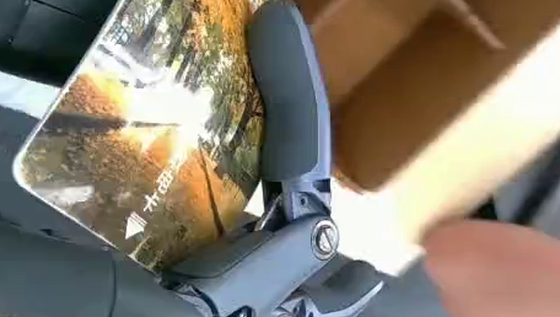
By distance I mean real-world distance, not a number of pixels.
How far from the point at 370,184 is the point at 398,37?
92 mm
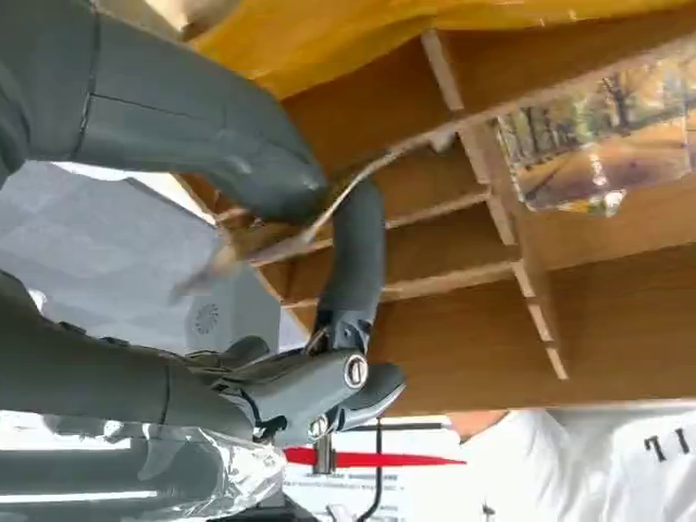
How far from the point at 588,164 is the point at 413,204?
75 mm
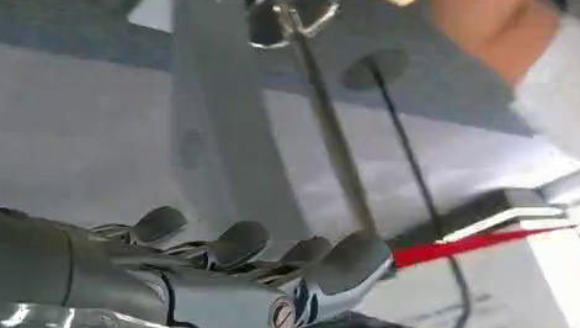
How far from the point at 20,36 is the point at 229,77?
664 mm
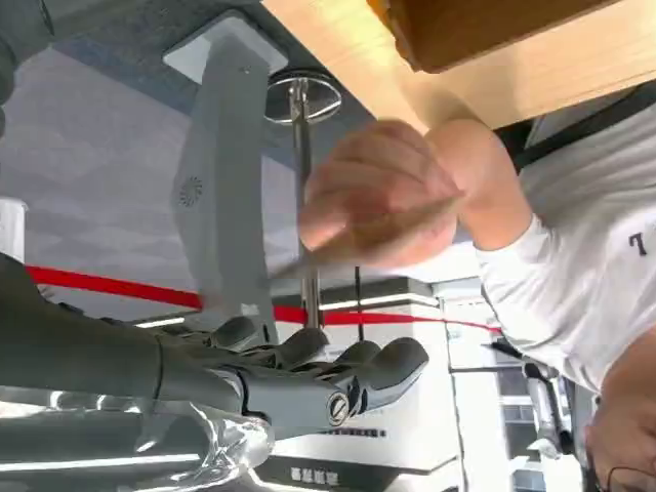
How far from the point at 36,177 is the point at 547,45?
2335 mm
